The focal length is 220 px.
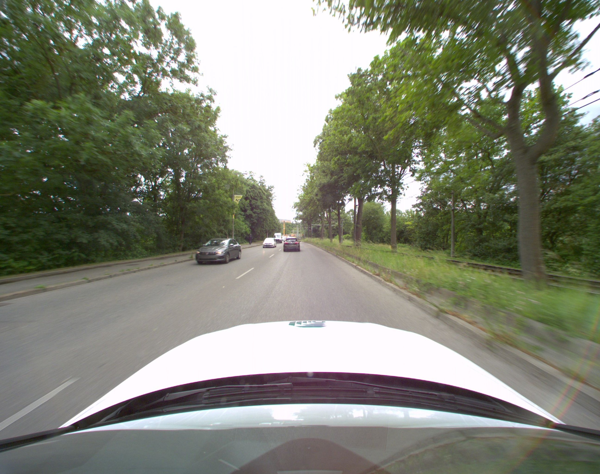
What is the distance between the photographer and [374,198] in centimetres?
1433

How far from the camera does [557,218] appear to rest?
633 inches

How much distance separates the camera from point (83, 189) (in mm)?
12201

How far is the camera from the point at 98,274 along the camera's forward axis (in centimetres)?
854

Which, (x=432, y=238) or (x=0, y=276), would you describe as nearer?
(x=0, y=276)

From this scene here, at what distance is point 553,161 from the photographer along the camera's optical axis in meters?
15.8

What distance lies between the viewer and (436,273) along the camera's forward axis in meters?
5.71

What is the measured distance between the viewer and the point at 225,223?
3215cm

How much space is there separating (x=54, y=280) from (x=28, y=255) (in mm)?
3398

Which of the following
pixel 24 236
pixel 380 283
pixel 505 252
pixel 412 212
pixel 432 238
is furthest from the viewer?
pixel 412 212

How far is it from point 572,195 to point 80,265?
28.1 m

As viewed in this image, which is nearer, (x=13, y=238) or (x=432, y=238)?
(x=13, y=238)

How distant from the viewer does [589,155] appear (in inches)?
538

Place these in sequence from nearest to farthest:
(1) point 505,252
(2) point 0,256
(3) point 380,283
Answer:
(3) point 380,283 → (2) point 0,256 → (1) point 505,252

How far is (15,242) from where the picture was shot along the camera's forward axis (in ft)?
27.8

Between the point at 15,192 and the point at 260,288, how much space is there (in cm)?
964

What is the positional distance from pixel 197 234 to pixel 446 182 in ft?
100

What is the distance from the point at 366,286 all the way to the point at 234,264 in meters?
8.20

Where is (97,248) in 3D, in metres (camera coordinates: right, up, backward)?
(-10.84, -0.67, -11.79)

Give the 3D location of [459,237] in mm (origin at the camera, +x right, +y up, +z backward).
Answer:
(23015, -283, -33245)

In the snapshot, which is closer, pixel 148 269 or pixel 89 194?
pixel 148 269

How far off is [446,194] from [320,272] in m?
26.4

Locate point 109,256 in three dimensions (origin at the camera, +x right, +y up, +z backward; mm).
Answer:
(-11862, -1255, -13706)
